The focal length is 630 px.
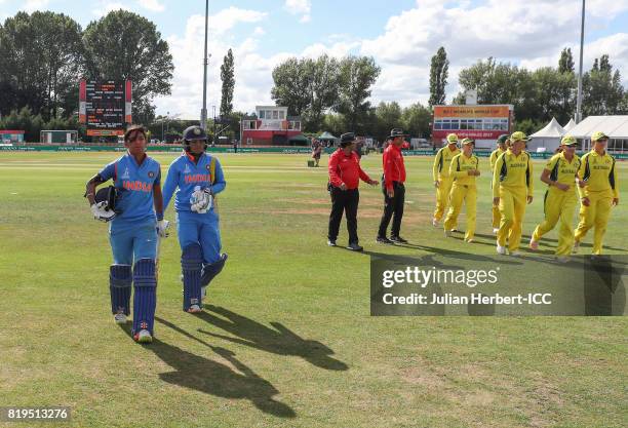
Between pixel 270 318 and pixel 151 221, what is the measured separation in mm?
1481

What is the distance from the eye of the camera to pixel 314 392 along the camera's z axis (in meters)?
4.28

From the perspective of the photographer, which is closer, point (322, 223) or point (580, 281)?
point (580, 281)

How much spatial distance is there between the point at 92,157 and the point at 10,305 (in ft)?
160

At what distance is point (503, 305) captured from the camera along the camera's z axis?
21.8 ft

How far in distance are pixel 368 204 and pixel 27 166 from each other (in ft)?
81.9

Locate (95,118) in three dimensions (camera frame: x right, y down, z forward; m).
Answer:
(-24.78, -10.84, 71.12)

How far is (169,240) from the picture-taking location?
36.2ft

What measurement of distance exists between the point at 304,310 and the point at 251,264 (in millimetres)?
2656

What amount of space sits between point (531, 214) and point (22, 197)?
13.9 metres

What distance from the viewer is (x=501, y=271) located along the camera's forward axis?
8469 millimetres

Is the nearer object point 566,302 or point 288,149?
point 566,302

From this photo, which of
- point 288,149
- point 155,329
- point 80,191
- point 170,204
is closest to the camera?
point 155,329

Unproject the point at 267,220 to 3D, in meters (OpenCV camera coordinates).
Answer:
(-1.04, 0.14, 13.92)

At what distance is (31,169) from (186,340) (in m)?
30.0

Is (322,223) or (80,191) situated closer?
(322,223)

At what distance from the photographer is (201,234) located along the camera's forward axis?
6.38 meters

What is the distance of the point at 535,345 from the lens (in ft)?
17.5

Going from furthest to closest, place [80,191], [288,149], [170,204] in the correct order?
[288,149]
[80,191]
[170,204]

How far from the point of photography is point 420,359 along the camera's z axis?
16.3 feet

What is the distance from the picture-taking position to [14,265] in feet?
28.0

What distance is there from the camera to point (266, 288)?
738cm

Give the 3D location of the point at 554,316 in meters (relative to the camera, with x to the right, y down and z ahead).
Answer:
(2.42, 1.03, 6.30)
